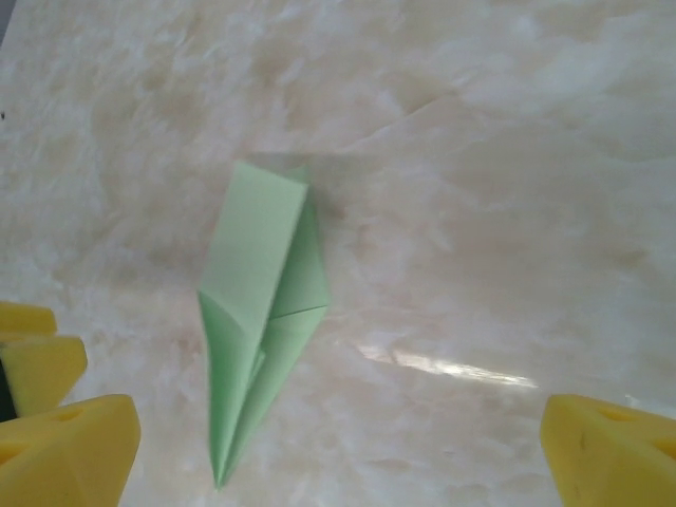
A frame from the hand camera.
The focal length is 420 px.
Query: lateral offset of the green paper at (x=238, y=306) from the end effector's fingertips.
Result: left: 6.6cm
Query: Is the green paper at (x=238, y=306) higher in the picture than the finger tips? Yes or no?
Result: yes
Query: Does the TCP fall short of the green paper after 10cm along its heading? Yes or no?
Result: yes
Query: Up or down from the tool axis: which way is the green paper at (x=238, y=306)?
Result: down
